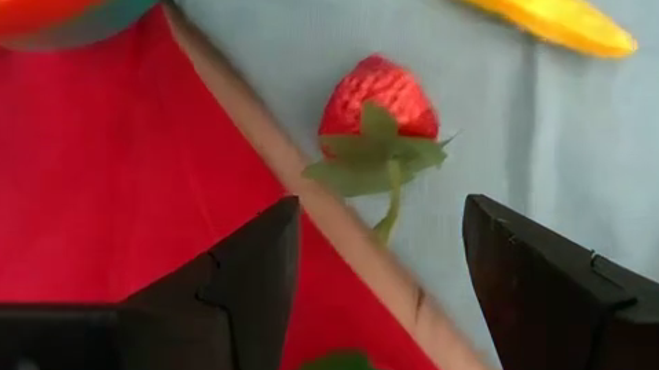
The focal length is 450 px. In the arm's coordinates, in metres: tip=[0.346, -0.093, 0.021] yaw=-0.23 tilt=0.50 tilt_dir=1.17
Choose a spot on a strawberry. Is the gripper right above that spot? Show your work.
Strawberry: at (379, 123)
Where the gripper would land: (358, 212)
Error right in the picture ≈ 0.001 m
Error up in the picture ≈ 0.022 m
Picture right, in the arm's axes = (cos(yaw), sin(yaw)) = (cos(-0.23), sin(-0.23)) = (0.974, -0.228)
Picture up, in the arm's axes = (-sin(yaw), cos(yaw)) = (0.228, 0.974)
Move = error right × picture right + error up × picture up = 0.001 × (0.974, -0.228) + 0.022 × (0.228, 0.974) = (0.006, 0.021) m
Target = tip + move = (0.346, -0.093) + (0.006, 0.021) = (0.352, -0.072) m
Length of the move = √(0.006² + 0.021²) = 0.022 m
Lined up (within 0.02 m)? 0.022 ≥ 0.02, so no
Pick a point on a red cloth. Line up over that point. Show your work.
Red cloth: at (76, 172)
Where the gripper would land: (358, 212)
Error right in the picture ≈ -0.082 m
Error up in the picture ≈ 0.012 m
Picture right, in the arm's axes = (cos(yaw), sin(yaw)) = (cos(-0.23), sin(-0.23)) = (0.974, -0.228)
Picture up, in the arm's axes = (-sin(yaw), cos(yaw)) = (0.228, 0.974)
Move = error right × picture right + error up × picture up = -0.082 × (0.974, -0.228) + 0.012 × (0.228, 0.974) = (-0.077, 0.030) m
Target = tip + move = (0.346, -0.093) + (-0.077, 0.030) = (0.269, -0.063) m
Length of the move = √((-0.077)² + 0.030²) = 0.083 m
Lined up before moving (within 0.02 m)? 0.083 ≥ 0.02, so no
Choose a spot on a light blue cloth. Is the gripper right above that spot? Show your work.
Light blue cloth: at (615, 146)
Where the gripper would land: (358, 212)
Error right in the picture ≈ 0.081 m
Error up in the picture ≈ 0.020 m
Picture right, in the arm's axes = (cos(yaw), sin(yaw)) = (cos(-0.23), sin(-0.23)) = (0.974, -0.228)
Picture up, in the arm's axes = (-sin(yaw), cos(yaw)) = (0.228, 0.974)
Move = error right × picture right + error up × picture up = 0.081 × (0.974, -0.228) + 0.020 × (0.228, 0.974) = (0.083, 0.001) m
Target = tip + move = (0.346, -0.093) + (0.083, 0.001) = (0.429, -0.092) m
Length of the move = √(0.083² + 0.001²) = 0.083 m
Lined up (within 0.02 m)? 0.083 ≥ 0.02, so no
